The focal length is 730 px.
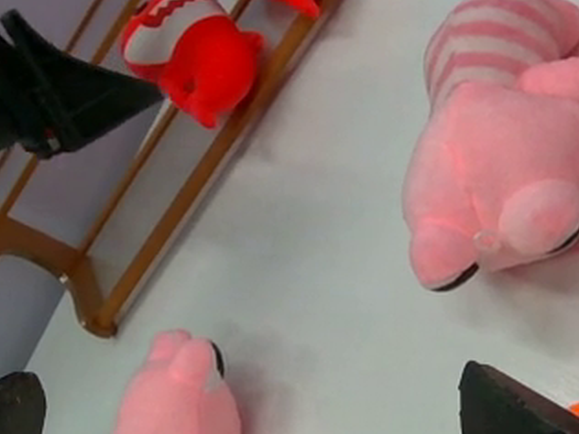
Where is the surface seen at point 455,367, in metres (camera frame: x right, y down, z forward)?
(0.093, 0.085, 0.404)

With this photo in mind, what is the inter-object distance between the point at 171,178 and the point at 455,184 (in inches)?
19.22

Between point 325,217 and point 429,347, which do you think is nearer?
point 429,347

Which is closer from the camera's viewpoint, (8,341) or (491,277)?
(491,277)

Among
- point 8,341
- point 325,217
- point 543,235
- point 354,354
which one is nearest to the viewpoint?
point 543,235

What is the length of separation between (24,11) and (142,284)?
37.1cm

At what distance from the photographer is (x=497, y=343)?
390mm

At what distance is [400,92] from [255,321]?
0.210 meters

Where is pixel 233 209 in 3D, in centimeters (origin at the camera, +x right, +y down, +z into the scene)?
(-5.3, -0.6, 68.5)

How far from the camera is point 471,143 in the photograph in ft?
1.171

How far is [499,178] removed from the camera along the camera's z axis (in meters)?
0.345

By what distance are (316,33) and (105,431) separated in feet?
1.423

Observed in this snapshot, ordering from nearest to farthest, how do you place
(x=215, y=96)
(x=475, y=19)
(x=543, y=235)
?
(x=543, y=235) < (x=475, y=19) < (x=215, y=96)

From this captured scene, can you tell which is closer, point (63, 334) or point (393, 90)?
point (393, 90)

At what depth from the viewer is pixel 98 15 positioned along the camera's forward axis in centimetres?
78.7

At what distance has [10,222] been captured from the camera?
794 millimetres

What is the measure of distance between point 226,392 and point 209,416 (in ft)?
0.072

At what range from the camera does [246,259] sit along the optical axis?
62.7 centimetres

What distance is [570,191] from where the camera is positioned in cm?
33.0

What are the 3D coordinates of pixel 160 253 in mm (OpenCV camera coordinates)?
(-132, 38, 738)

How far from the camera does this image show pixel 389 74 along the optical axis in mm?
593

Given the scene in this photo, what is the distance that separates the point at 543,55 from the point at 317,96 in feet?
0.921

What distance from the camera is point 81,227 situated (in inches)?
36.53
